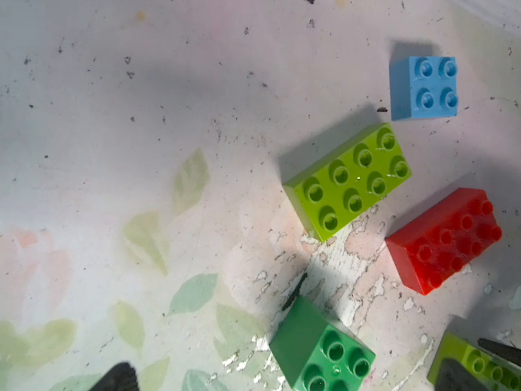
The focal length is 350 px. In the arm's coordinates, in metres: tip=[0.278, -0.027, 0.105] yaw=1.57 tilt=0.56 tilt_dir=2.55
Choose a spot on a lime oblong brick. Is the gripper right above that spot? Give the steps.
Lime oblong brick: at (349, 180)
Spot straight below the gripper: (226, 264)
Offset right in the image ~ 0.062 m
Offset up in the image ~ 0.041 m
Image right, in the arm's axes = (cos(yaw), sin(yaw)) = (cos(1.57), sin(1.57)) = (0.001, 1.000)
Image up, in the arm's axes = (-sin(yaw), cos(yaw)) = (-1.000, 0.001)
Move = offset right * image right + offset up * image up = 0.062 * (0.001, 1.000) + 0.041 * (-1.000, 0.001) = (-0.041, 0.062) m
Target = tip + move = (0.278, -0.027) + (-0.041, 0.062) = (0.237, 0.035) m
Length of the move = sqrt((-0.041)**2 + 0.062**2) = 0.074 m
Lined up (within 0.02 m)? 0.074 >= 0.02, so no
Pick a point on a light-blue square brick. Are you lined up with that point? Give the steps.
Light-blue square brick: at (423, 88)
Spot straight below the gripper: (226, 264)
Offset right in the image ~ 0.108 m
Offset up in the image ~ 0.088 m
Image right, in the arm's axes = (cos(yaw), sin(yaw)) = (cos(1.57), sin(1.57)) = (0.001, 1.000)
Image up, in the arm's axes = (-sin(yaw), cos(yaw)) = (-1.000, 0.001)
Move = offset right * image right + offset up * image up = 0.108 * (0.001, 1.000) + 0.088 * (-1.000, 0.001) = (-0.088, 0.108) m
Target = tip + move = (0.278, -0.027) + (-0.088, 0.108) = (0.190, 0.081) m
Length of the move = sqrt((-0.088)**2 + 0.108**2) = 0.139 m
Lined up (within 0.02 m)? 0.139 >= 0.02, so no
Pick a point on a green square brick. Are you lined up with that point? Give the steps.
Green square brick: at (324, 356)
Spot straight below the gripper: (226, 264)
Offset right in the image ~ 0.039 m
Offset up in the image ~ -0.033 m
Image right, in the arm's axes = (cos(yaw), sin(yaw)) = (cos(1.57), sin(1.57)) = (0.001, 1.000)
Image up, in the arm's axes = (-sin(yaw), cos(yaw)) = (-1.000, 0.001)
Move = offset right * image right + offset up * image up = 0.039 * (0.001, 1.000) + (-0.033) * (-1.000, 0.001) = (0.033, 0.039) m
Target = tip + move = (0.278, -0.027) + (0.033, 0.039) = (0.311, 0.012) m
Length of the move = sqrt(0.033**2 + 0.039**2) = 0.051 m
Lined up (within 0.02 m)? 0.051 >= 0.02, so no
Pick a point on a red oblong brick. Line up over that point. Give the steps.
Red oblong brick: at (443, 239)
Spot straight below the gripper: (226, 264)
Offset right in the image ~ 0.122 m
Offset up in the image ~ 0.007 m
Image right, in the arm's axes = (cos(yaw), sin(yaw)) = (cos(1.57), sin(1.57)) = (0.001, 1.000)
Image up, in the arm's axes = (-sin(yaw), cos(yaw)) = (-1.000, 0.001)
Move = offset right * image right + offset up * image up = 0.122 * (0.001, 1.000) + 0.007 * (-1.000, 0.001) = (-0.007, 0.122) m
Target = tip + move = (0.278, -0.027) + (-0.007, 0.122) = (0.271, 0.095) m
Length of the move = sqrt((-0.007)**2 + 0.122**2) = 0.122 m
Lined up already (within 0.02 m)? 0.122 >= 0.02, so no
